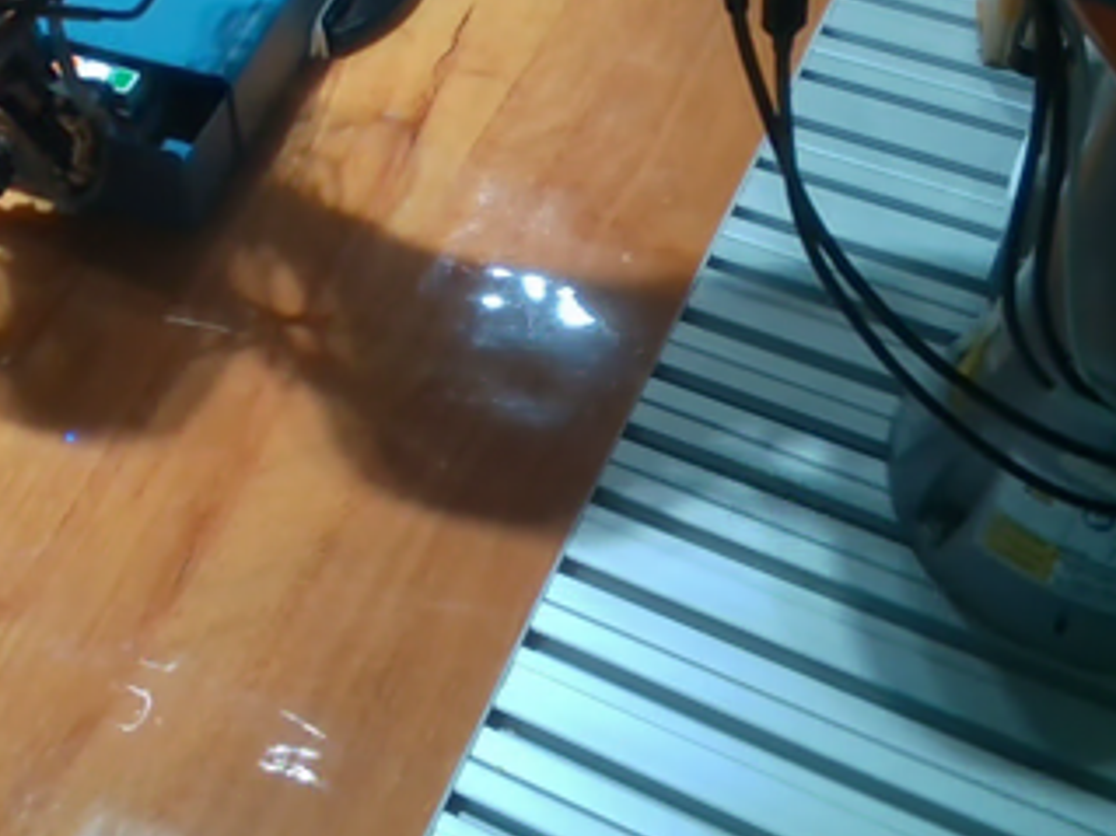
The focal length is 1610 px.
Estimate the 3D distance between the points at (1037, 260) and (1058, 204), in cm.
2.6
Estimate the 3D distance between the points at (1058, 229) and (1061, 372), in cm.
6.2
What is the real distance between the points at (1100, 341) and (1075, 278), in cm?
2.9
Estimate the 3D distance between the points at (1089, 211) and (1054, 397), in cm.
8.1
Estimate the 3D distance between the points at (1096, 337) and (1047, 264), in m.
0.04
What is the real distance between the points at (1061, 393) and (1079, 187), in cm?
8.9
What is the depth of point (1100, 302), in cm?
67.4
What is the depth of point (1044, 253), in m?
0.70
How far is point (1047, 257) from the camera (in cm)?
69.5
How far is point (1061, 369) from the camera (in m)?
0.69
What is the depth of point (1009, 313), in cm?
71.1
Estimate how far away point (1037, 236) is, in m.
0.70
